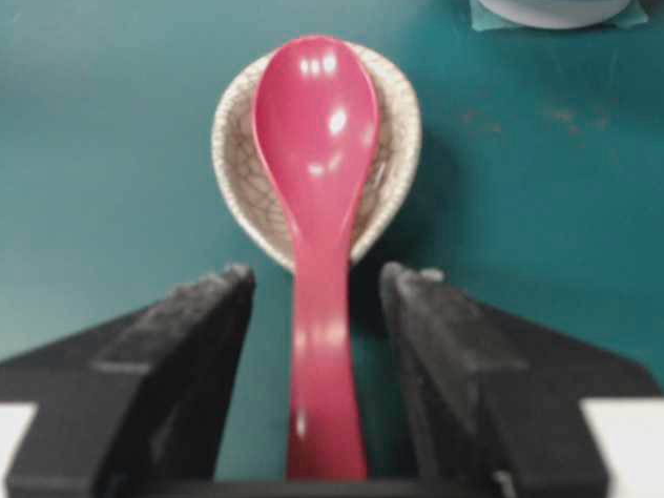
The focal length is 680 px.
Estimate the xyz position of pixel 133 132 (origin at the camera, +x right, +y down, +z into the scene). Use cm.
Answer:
(-7.3, -4.3, 25.2)

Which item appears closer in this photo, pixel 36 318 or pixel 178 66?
pixel 36 318

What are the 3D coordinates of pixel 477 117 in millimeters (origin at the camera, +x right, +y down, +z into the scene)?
(51, -47, 242)

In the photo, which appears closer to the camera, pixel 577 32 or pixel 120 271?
pixel 120 271

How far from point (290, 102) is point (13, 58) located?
0.140 meters

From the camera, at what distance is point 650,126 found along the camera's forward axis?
0.232 metres

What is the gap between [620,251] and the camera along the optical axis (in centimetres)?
20.6

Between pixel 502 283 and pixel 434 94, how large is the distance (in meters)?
0.083

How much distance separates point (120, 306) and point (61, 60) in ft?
0.415

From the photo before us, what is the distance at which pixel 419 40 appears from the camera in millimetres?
268

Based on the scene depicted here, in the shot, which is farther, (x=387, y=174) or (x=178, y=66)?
(x=178, y=66)

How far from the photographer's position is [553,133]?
23.4 cm

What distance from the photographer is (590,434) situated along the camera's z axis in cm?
7.4

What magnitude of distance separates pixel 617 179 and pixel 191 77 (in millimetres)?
160

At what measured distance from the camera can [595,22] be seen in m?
0.261

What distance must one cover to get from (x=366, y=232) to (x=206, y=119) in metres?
0.094

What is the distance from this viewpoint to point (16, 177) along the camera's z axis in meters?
0.245

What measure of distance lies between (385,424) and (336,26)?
0.168m

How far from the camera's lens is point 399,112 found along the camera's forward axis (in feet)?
0.700

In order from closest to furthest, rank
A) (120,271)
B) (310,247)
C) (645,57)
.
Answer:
(310,247) < (120,271) < (645,57)

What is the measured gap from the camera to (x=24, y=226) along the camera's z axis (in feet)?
0.759

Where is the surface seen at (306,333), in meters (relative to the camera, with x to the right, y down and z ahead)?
(-0.007, 0.022, 0.175)

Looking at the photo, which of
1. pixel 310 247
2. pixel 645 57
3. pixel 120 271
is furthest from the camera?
pixel 645 57
